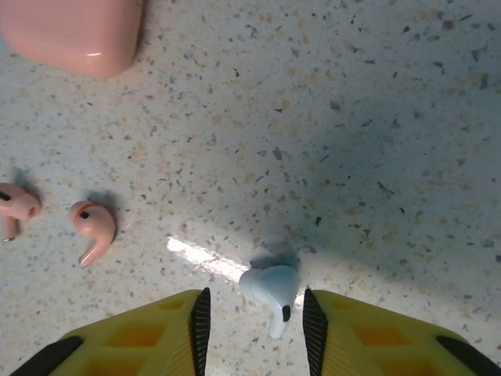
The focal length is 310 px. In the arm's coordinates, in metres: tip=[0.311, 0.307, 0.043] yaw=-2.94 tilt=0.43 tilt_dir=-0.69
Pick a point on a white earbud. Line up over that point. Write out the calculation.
White earbud: pixel (272, 286)
Spot straight below the gripper: (271, 278)
Offset right in the image ≈ 0.000 m
Offset up in the image ≈ -0.003 m
Image right, in the arm's axes = (cos(yaw), sin(yaw)) = (cos(-2.94), sin(-2.94)) = (-0.980, -0.200)
Image up, in the arm's axes = (-sin(yaw), cos(yaw)) = (0.200, -0.980)
Move = offset right × image right + offset up × image up = 0.000 × (-0.980, -0.200) + (-0.003) × (0.200, -0.980) = (-0.001, 0.003) m
Goal = tip + move = (0.311, 0.307) + (-0.001, 0.003) = (0.310, 0.310) m
Distance to move = √((-0.001)² + 0.003²) = 0.003 m
Lined up before moving (within 0.02 m)? 0.003 < 0.02, so yes
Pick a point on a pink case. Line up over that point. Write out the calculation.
Pink case: pixel (88, 37)
Spot straight below the gripper: (271, 278)
Offset right in the image ≈ -0.065 m
Offset up in the image ≈ 0.088 m
Image right, in the arm's axes = (cos(yaw), sin(yaw)) = (cos(-2.94), sin(-2.94)) = (-0.980, -0.200)
Image up, in the arm's axes = (-sin(yaw), cos(yaw)) = (0.200, -0.980)
Move = offset right × image right + offset up × image up = -0.065 × (-0.980, -0.200) + 0.088 × (0.200, -0.980) = (0.081, -0.073) m
Goal = tip + move = (0.311, 0.307) + (0.081, -0.073) = (0.392, 0.234) m
Distance to move = √(0.081² + (-0.073)²) = 0.109 m
Lined up before moving (within 0.02 m)? 0.109 ≥ 0.02, so no
